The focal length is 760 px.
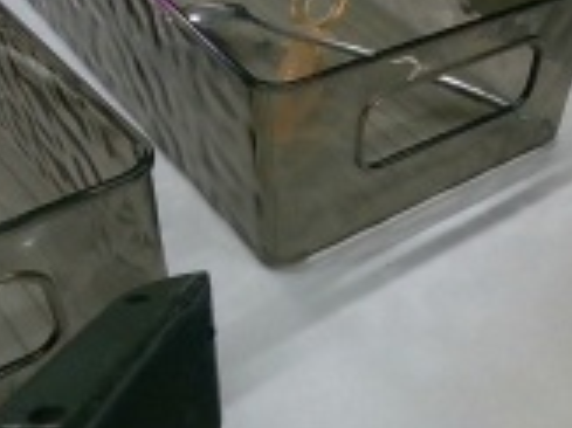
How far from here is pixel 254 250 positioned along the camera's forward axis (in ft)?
0.903

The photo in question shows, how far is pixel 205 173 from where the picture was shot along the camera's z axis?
0.288m

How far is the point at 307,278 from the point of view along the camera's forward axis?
270mm

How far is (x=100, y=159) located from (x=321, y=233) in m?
0.079

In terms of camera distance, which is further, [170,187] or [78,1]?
[78,1]

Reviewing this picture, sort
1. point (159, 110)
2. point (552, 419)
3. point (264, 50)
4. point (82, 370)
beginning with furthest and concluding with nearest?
point (264, 50) > point (159, 110) > point (552, 419) > point (82, 370)

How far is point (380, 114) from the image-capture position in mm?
336

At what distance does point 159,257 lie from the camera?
21.8cm

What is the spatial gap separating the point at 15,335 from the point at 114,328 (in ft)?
0.591

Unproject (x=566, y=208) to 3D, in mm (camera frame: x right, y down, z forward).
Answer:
(113, -2, 293)

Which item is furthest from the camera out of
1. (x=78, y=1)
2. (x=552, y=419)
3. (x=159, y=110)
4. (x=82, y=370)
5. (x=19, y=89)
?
(x=78, y=1)

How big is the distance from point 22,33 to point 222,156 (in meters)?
0.068

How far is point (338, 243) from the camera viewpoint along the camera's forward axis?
0.282m

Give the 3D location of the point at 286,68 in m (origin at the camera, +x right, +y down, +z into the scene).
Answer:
(0.002, -0.066, 0.359)

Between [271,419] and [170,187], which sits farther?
[170,187]

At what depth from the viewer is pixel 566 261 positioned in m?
0.273

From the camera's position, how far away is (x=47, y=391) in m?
0.074

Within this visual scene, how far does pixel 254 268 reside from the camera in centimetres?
27.5

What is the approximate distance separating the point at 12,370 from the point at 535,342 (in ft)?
0.514

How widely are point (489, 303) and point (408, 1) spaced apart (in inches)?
7.44

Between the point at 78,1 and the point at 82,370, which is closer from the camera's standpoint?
the point at 82,370

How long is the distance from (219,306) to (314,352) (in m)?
0.037

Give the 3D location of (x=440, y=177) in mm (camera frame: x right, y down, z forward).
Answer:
(60, -14, 292)
